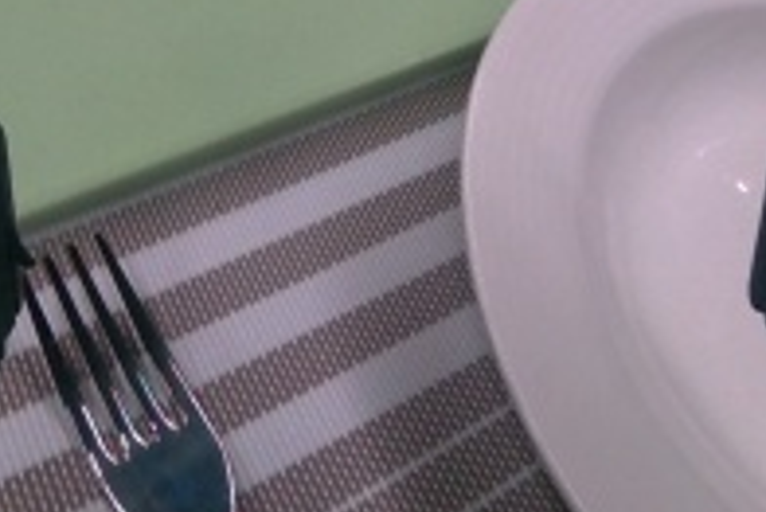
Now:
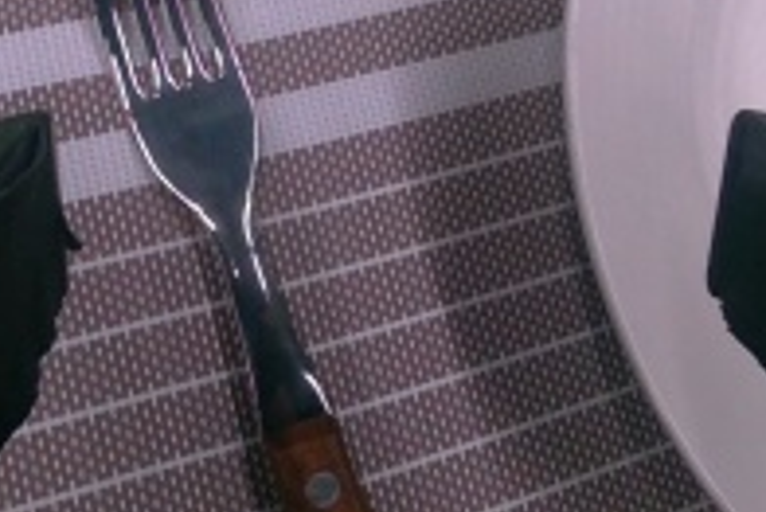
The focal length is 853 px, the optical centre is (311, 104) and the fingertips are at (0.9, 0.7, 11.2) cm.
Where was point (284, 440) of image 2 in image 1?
out of view
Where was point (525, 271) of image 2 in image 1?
out of view
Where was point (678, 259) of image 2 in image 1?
[645, 474]
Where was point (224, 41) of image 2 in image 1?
[181, 387]
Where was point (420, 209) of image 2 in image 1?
[402, 505]
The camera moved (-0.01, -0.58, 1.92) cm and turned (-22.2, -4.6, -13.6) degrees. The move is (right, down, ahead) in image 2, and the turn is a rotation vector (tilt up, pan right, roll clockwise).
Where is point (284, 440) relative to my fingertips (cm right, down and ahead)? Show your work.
Same point in image 1: out of view, so can't triangulate
Depth by eye ~ 14.9 cm
Right of the camera = (x - centre x) * depth / focal length = (284 - 311) * 14.9 / 853 = -0.5 cm
Down from the camera = (y - centre y) * depth / focal length = (440 - 104) * 14.9 / 853 = 5.9 cm
From the fingertips = (right, down, depth) - fingertips = (-0.5, 5.9, 14.9) - (0.9, 0.7, 11.2) = (-1.4, 5.2, 3.7) cm
Would the fingertips close on that exact spot? no
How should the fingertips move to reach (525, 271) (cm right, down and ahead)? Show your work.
Same point in image 1: out of view, so can't triangulate
Depth by eye ~ 17.0 cm
Right of the camera = (x - centre x) * depth / focal length = (525 - 311) * 17.0 / 853 = 4.3 cm
Down from the camera = (y - centre y) * depth / focal length = (271 - 104) * 17.0 / 853 = 3.3 cm
From the fingertips = (right, down, depth) - fingertips = (4.3, 3.3, 17.0) - (0.9, 0.7, 11.2) = (3.4, 2.6, 5.8) cm
Would the fingertips close on that exact spot? no
